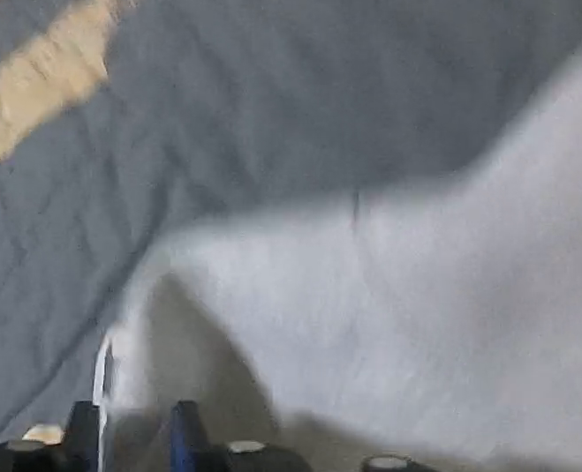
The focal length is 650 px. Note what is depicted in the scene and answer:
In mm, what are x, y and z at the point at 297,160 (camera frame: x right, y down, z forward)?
(3, -31, 272)

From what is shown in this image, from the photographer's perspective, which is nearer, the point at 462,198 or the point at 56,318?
the point at 462,198

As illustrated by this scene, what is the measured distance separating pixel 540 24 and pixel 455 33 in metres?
0.037

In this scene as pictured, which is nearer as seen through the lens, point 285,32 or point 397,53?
point 397,53

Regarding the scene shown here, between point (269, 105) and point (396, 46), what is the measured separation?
0.069 m

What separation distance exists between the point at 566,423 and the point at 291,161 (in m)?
0.169

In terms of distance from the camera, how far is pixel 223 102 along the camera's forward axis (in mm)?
331

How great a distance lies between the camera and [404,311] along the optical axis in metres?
0.150

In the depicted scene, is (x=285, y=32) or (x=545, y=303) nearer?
(x=545, y=303)

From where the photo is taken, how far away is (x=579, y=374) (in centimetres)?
13.3

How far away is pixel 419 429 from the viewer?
14.9 cm

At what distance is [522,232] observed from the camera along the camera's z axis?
0.140 m

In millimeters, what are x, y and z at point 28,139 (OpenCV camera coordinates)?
(-211, -81, 500)

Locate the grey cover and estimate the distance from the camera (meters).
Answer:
(230,42), 0.354 meters

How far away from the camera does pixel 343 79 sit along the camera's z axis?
0.276 meters

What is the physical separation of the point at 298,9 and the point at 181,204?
11.8 centimetres

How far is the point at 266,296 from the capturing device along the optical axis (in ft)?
0.560

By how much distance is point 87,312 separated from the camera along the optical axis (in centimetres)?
31.6
